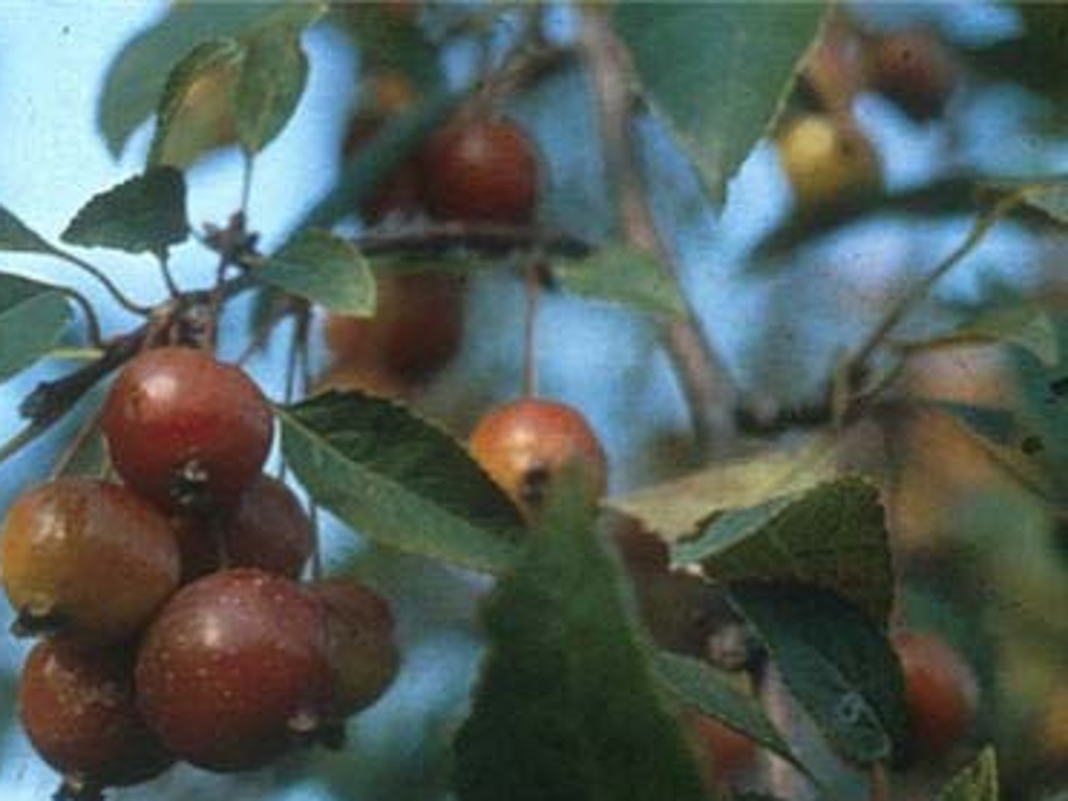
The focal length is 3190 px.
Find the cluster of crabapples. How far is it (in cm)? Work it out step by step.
Location: (182, 594)
Edges: (159, 347), (205, 767)
Size in pixels = sqrt((205 - 159)^2 + (767 - 347)^2) = 423 px
Real size: about 5.0 cm
Depth = focal length * real size / size in pixels = 3190 * 5.0 / 423 = 37.7 cm
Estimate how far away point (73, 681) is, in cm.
38.5
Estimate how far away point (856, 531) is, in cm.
37.1
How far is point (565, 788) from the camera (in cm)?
29.0
